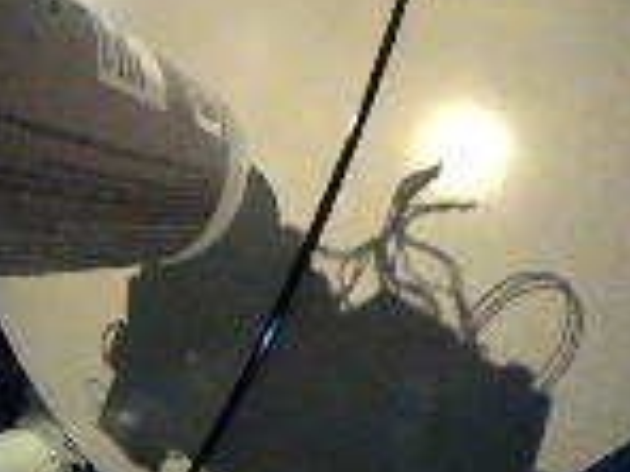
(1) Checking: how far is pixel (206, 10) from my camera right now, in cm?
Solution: It's about 21.1cm away.
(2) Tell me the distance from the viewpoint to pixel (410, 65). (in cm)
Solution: Its depth is about 16.8cm.
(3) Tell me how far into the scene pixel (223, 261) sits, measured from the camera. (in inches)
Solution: 7.4in, roughly.
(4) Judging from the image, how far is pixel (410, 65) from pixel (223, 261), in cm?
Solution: Around 16.0cm, point to point.
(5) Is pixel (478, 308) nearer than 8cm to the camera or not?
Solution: no
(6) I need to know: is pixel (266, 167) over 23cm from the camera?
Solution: no
